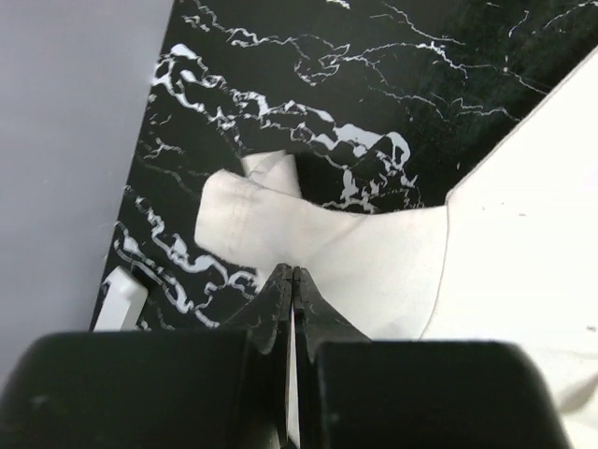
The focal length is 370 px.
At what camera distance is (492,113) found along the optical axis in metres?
0.20

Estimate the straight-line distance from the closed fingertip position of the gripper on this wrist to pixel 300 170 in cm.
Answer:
11.9

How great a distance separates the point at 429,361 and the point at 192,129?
0.29 m

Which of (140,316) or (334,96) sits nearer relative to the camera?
(334,96)

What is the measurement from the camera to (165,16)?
0.914ft

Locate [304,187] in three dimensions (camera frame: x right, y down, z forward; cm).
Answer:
(0.3, -2.8, 25.4)

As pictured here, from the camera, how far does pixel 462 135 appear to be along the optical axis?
0.673 ft

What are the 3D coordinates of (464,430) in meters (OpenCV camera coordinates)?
(0.014, 0.017, 0.030)

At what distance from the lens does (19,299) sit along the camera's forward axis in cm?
30.3

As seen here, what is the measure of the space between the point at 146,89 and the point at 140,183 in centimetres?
8.1

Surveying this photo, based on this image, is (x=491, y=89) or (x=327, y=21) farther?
(x=327, y=21)

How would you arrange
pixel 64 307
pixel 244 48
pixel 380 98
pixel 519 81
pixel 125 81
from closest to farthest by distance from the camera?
1. pixel 519 81
2. pixel 380 98
3. pixel 244 48
4. pixel 125 81
5. pixel 64 307

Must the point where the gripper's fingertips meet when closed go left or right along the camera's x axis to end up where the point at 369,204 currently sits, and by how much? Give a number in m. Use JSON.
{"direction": "right", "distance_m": 0.047}

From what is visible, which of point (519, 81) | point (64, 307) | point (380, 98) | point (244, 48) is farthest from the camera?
point (64, 307)

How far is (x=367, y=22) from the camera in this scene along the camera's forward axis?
0.714 feet

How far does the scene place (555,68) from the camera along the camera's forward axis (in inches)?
7.16

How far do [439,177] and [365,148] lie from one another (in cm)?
4.8

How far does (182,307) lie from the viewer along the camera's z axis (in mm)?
325

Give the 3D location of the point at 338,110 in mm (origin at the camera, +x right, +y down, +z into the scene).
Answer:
(25, -75, 234)

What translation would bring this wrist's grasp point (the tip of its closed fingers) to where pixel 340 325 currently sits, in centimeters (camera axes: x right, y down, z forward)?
(1.1, 0.4, -6.4)

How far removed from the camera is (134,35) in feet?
0.87

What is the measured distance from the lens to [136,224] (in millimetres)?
334

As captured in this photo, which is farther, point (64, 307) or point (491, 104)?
point (64, 307)

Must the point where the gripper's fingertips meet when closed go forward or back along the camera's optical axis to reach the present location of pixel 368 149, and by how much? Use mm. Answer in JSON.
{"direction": "forward", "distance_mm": 81}

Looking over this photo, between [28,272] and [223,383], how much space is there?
330mm

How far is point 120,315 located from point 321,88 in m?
0.27

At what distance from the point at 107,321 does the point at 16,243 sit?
10.9 centimetres
